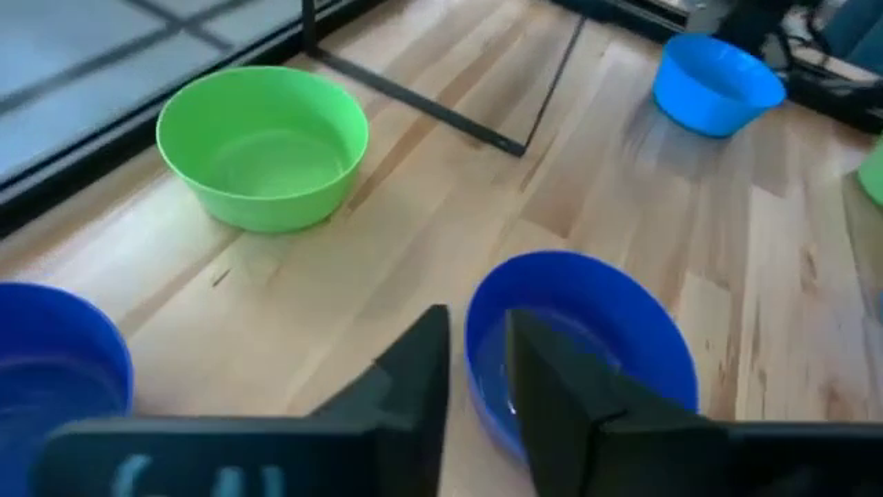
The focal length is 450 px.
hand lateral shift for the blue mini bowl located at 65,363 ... Left 186 millimeters
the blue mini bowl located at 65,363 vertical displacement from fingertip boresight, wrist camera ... Down 63 millimeters
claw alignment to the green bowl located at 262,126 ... Left 140 millimeters / up 32 millimeters
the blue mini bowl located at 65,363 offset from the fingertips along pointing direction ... 78 millimeters
